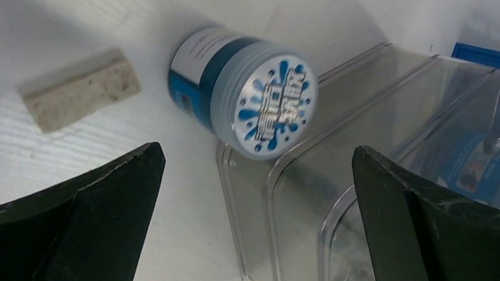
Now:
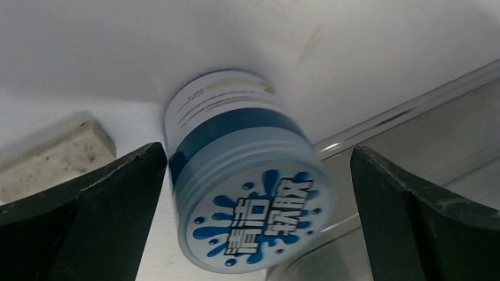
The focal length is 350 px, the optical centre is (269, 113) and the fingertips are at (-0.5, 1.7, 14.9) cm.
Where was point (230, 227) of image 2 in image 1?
[259, 111]
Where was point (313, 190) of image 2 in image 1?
[305, 81]
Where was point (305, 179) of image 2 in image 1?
[301, 71]
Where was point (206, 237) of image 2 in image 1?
[245, 119]
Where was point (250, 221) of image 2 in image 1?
[271, 107]
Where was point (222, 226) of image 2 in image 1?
[255, 109]
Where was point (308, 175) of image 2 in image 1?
[303, 67]
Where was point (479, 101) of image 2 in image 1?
[367, 73]
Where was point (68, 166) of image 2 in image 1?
[105, 92]
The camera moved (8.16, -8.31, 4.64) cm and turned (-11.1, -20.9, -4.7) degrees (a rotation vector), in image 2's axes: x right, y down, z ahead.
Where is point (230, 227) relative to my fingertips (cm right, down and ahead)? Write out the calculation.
Match in image 1: (259, 111)
Lens distortion: small
Without the rotation = (259, 111) rotated by (11.1, 20.9, 4.7) degrees = (396, 44)
Disparity in y = 44 - 227 = -183 px
Pixels from centre = 44 - 113 = -69 px
Depth = (focal length * move down - pixels from centre * move ahead) / disparity = (350 * (-8.31) - (-69) * 4.64) / (-183) = (-2908.5 - (-320.16)) / (-183) = -2588.34 / (-183) = 14.1 cm
Right of the camera = (x - centre x) * depth / focal length = (230 - 269) * 14.1 / 350 = -1.6 cm
Down from the camera = (y - centre y) * depth / focal length = (227 - 113) * 14.1 / 350 = 4.6 cm
Offset = (right, down, depth) - fingertips = (-1.6, 4.6, 14.1) - (-0.5, 1.7, 14.9) = (-1.1, 2.9, -0.8) cm
Between the fingers? maybe
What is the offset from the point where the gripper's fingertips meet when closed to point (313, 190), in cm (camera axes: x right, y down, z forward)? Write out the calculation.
Match in image 1: (305, 81)
Lens distortion: small
Without the rotation = (305, 81) rotated by (11.1, 20.9, 4.7) degrees = (457, 11)
Disparity in y = 11 - 190 = -179 px
Pixels from centre = 11 - 113 = -102 px
Depth = (focal length * move down - pixels from centre * move ahead) / disparity = (350 * (-8.31) - (-102) * 4.64) / (-179) = (-2908.5 - (-473.28)) / (-179) = -2435.22 / (-179) = 13.6 cm
Right of the camera = (x - centre x) * depth / focal length = (313 - 269) * 13.6 / 350 = 1.7 cm
Down from the camera = (y - centre y) * depth / focal length = (190 - 113) * 13.6 / 350 = 3.0 cm
Offset = (right, down, depth) - fingertips = (1.7, 3.0, 13.6) - (-0.5, 1.7, 14.9) = (2.2, 1.3, -1.3) cm
Between the fingers? maybe
